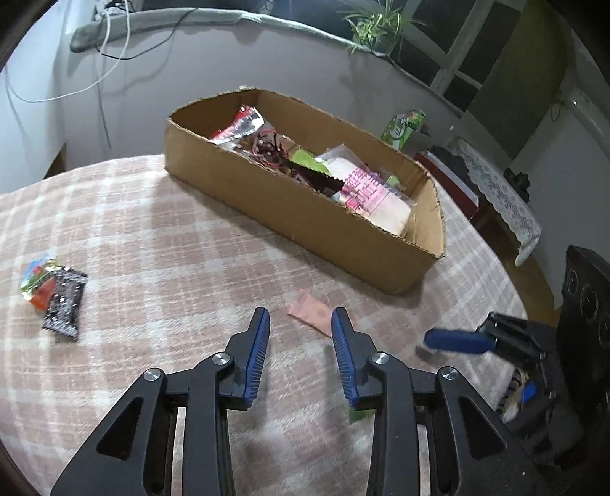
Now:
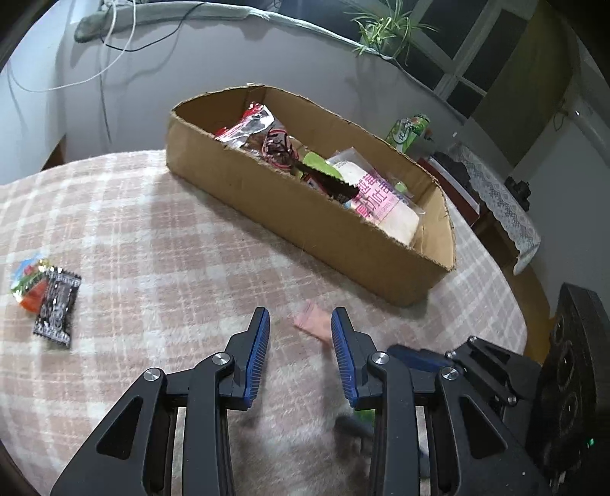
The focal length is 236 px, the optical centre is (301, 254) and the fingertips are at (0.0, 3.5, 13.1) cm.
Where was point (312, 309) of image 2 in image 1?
[305, 298]
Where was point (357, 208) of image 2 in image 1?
[347, 201]
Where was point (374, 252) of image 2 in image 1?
[364, 243]
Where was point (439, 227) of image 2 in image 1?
[430, 218]
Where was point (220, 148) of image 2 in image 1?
[214, 150]
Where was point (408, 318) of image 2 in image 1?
[402, 306]
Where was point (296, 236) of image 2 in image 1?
[289, 230]
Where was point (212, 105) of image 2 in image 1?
[207, 110]
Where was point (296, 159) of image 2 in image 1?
[285, 157]
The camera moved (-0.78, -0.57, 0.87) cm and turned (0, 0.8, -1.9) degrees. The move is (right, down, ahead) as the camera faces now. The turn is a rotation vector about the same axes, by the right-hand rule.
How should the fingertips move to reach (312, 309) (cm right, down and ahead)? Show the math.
Same point in image 1: (305, 298)
Lens distortion: small
Corrected for the turn = (305, 298) rotated by (0, -0.8, 1.9) degrees = (300, 298)
Shift in x = 300 - 312 = -12 px
Pixels from centre = 300 - 301 = -1 px
Depth = (focal length * move right - pixels from centre * move ahead) / shift = (236 * (-0.78) - (-1) * 0.87) / (-12) = (-184.08 - (-0.87)) / (-12) = -183.21 / (-12) = 15.3 cm
Right of the camera ~ 0.7 cm
Down from the camera ~ 3.7 cm
From the fingertips = (right, down, depth) - fingertips = (0.7, 3.7, 15.3) - (0.0, 3.5, 13.1) = (0.7, 0.2, 2.2) cm
If I closed now, would that point be between the fingertips? no
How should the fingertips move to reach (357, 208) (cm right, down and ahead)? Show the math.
Same point in image 1: (347, 201)
Lens distortion: small
Corrected for the turn = (347, 201) rotated by (0, -0.8, 1.9) degrees = (345, 203)
Shift in x = 345 - 357 = -12 px
Pixels from centre = 345 - 301 = 44 px
Depth = (focal length * move right - pixels from centre * move ahead) / shift = (236 * (-0.78) - 44 * 0.87) / (-12) = (-184.08 - 38.28) / (-12) = -222.36 / (-12) = 18.5 cm
Right of the camera ~ 4.6 cm
Down from the camera ~ -3.7 cm
From the fingertips = (right, down, depth) - fingertips = (4.6, -3.7, 18.5) - (0.0, 3.5, 13.1) = (4.6, -7.2, 5.4) cm
If I closed now, would that point be between the fingertips? no
